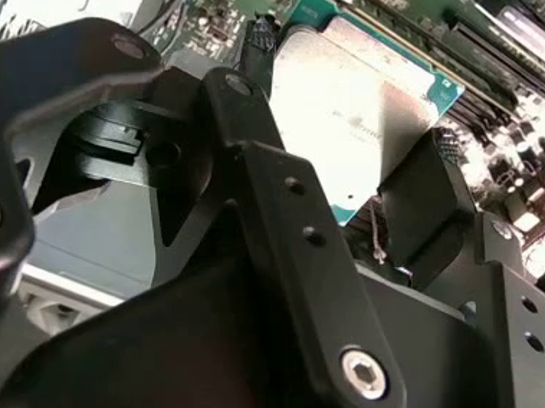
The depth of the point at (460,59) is 14 inches.
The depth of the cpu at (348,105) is 6 inches.
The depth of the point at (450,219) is 5 inches.
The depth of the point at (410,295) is 4 inches.
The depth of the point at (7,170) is 3 inches.
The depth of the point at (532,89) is 15 inches.
